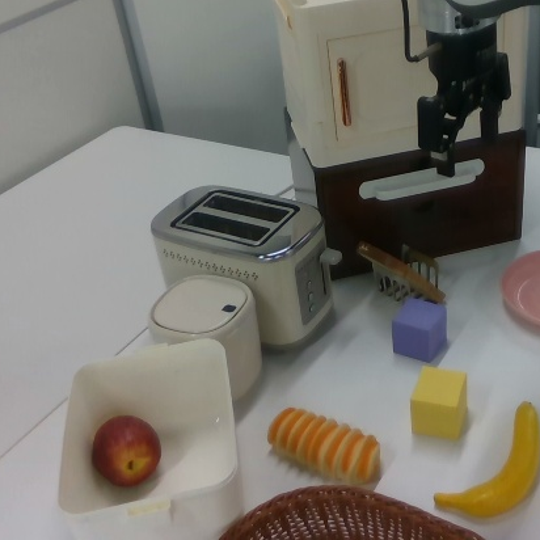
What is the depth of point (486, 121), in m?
0.956
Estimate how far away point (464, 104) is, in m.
0.872
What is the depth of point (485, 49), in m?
0.836
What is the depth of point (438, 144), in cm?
86.5
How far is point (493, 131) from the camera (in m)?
0.957
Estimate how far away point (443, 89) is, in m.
0.866
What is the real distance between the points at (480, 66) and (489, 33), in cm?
3.5
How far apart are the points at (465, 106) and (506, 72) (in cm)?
9.1
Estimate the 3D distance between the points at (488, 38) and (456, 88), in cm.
6.2
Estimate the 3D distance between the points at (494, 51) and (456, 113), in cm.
7.8
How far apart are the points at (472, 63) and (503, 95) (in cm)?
11.8
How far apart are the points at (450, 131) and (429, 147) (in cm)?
3.0
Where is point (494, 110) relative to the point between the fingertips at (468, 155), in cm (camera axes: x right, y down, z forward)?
3.1, -5.3, 0.1
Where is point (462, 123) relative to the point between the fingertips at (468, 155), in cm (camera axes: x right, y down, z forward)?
-1.7, -2.9, -6.4
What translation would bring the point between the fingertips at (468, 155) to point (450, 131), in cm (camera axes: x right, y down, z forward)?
-3.0, -2.0, -6.5
